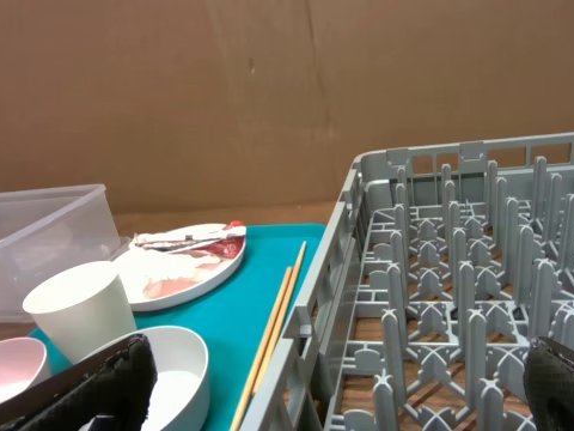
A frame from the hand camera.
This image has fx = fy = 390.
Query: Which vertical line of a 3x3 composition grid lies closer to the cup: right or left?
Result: left
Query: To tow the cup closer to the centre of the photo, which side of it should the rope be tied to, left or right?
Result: right
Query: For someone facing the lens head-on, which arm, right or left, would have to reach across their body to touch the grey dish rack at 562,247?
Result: right
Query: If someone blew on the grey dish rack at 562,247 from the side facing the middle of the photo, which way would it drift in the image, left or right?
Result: right
